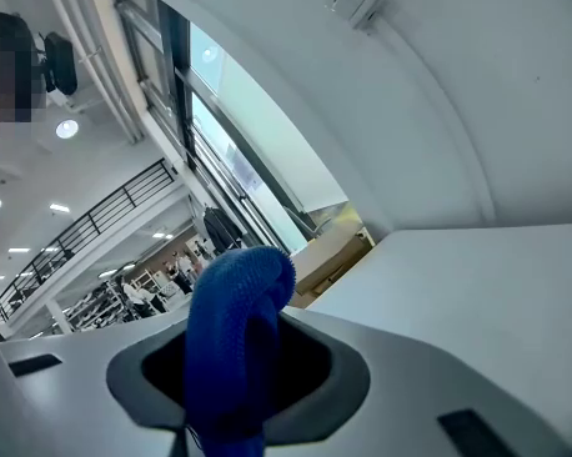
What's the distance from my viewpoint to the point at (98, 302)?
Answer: About 3.219 m from the camera.
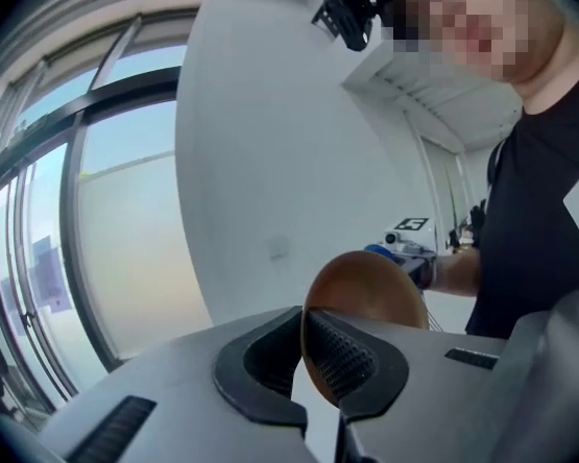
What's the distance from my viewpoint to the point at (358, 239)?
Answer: About 0.905 m from the camera.
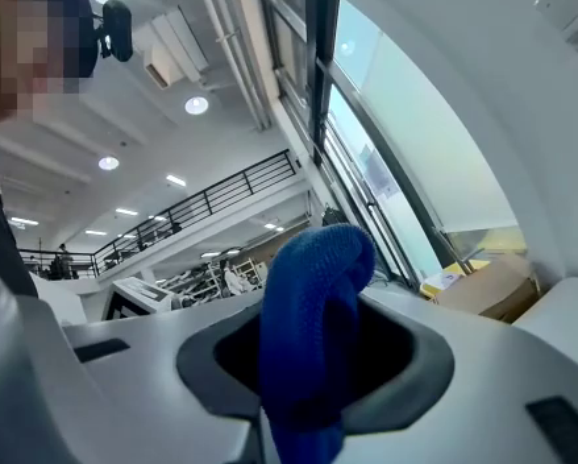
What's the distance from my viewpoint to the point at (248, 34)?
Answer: About 2.313 m from the camera.
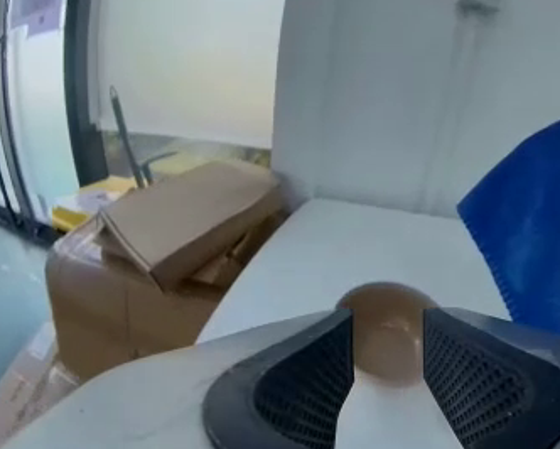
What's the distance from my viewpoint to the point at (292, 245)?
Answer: About 0.425 m from the camera.
